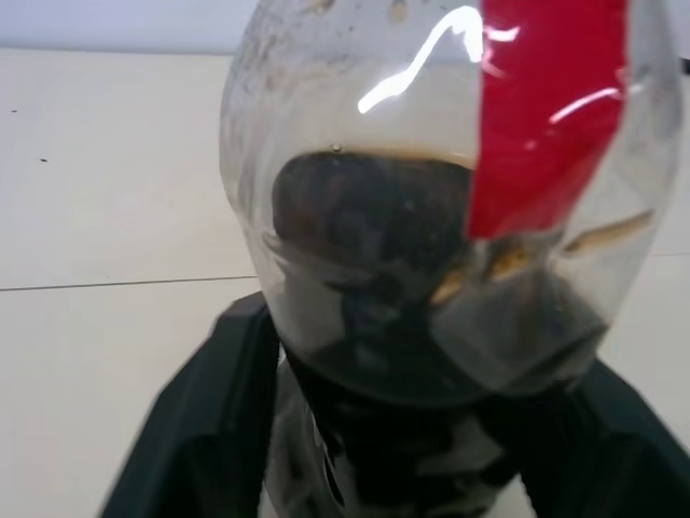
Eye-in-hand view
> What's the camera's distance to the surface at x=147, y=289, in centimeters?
18.1 cm from the camera.
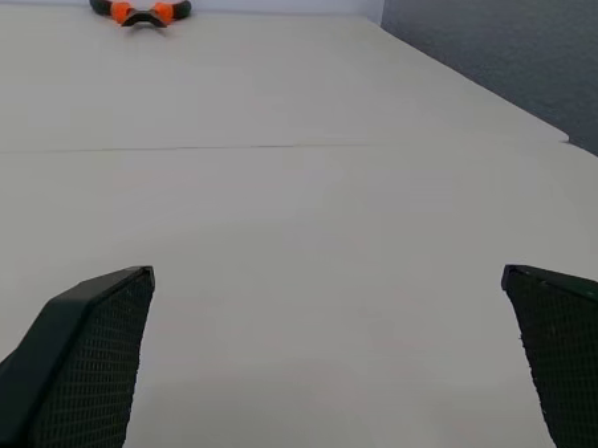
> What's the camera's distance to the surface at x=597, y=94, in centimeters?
45.6 cm from the camera.
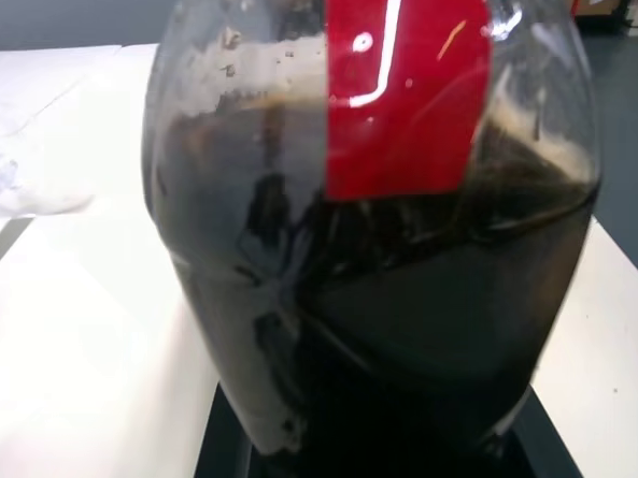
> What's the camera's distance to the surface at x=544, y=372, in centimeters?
15.7 cm from the camera.
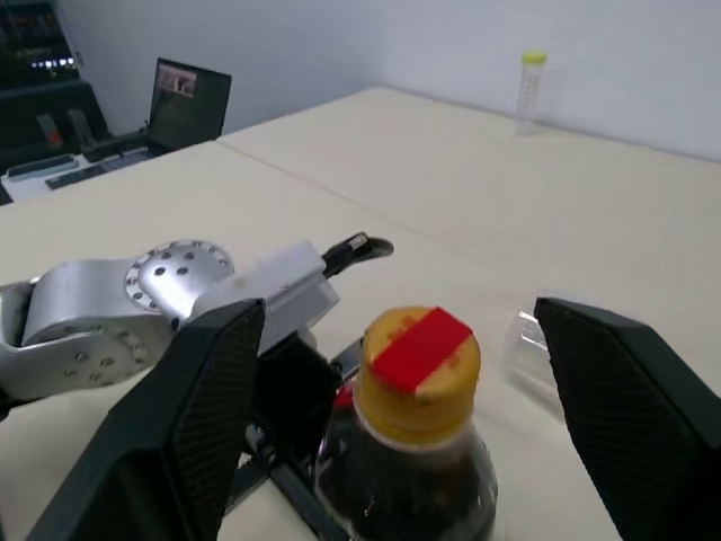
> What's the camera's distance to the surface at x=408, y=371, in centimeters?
10.2 cm from the camera.
